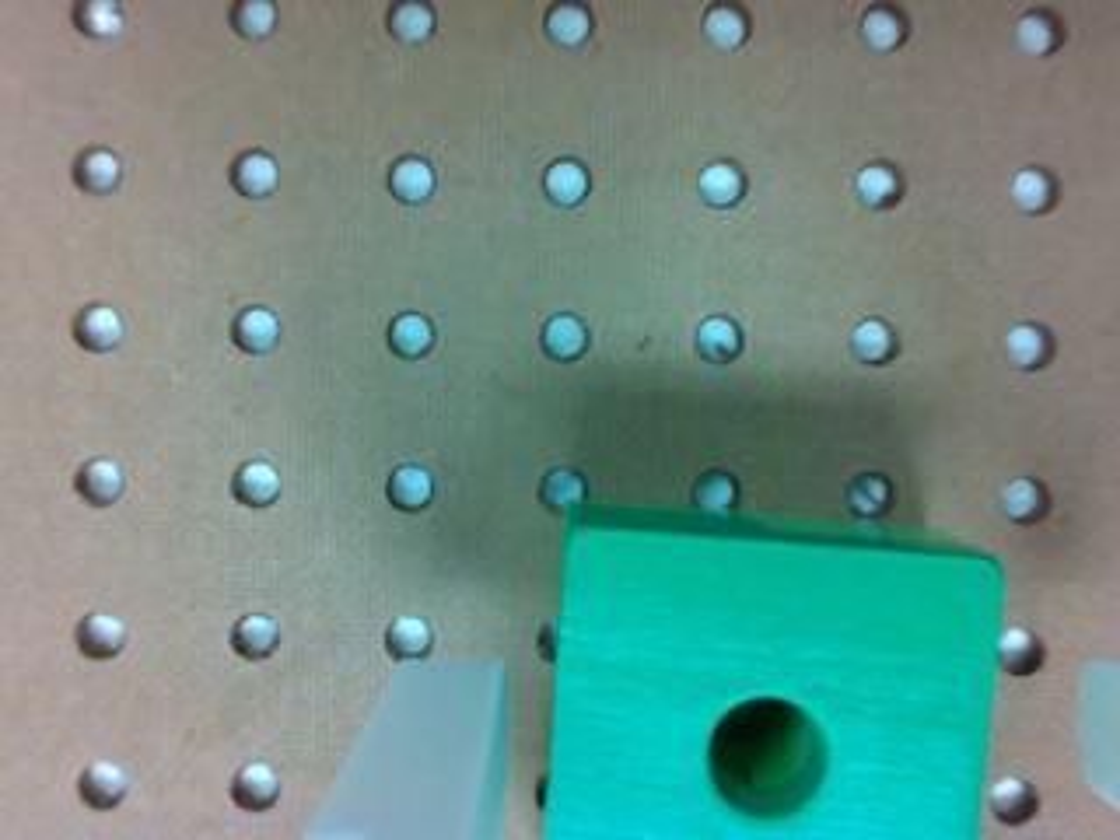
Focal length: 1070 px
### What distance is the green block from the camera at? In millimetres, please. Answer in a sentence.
The image puts the green block at a depth of 145 mm.

